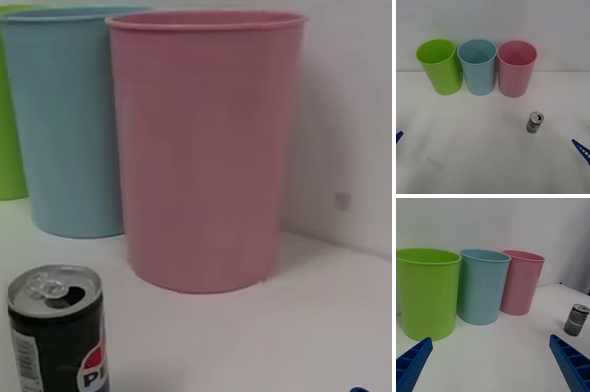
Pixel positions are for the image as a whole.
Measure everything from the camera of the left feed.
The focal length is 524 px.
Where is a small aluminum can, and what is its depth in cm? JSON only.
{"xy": [62, 361], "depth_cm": 28.1}
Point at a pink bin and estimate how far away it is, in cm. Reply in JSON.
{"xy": [205, 146], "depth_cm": 40.5}
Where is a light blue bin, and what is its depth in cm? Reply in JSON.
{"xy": [69, 118], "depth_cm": 50.7}
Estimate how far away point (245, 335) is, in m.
0.415
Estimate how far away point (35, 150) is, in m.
0.542
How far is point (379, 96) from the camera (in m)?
0.470
